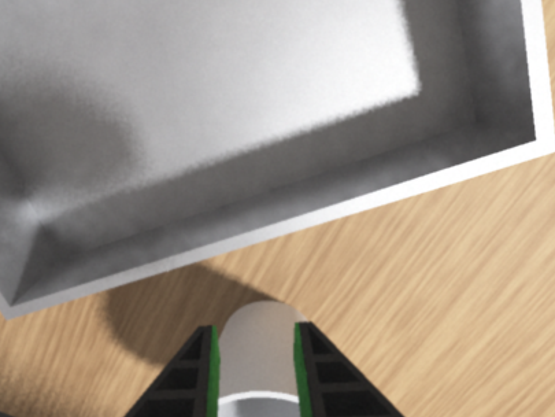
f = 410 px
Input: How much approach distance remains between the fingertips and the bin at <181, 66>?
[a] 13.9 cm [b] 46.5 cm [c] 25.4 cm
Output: [a]
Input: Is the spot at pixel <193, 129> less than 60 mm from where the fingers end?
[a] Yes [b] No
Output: [b]
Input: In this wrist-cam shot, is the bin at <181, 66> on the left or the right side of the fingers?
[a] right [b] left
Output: [b]
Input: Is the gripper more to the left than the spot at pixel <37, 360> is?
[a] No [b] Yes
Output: [a]
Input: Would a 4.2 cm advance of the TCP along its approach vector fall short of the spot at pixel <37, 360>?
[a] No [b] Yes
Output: [b]
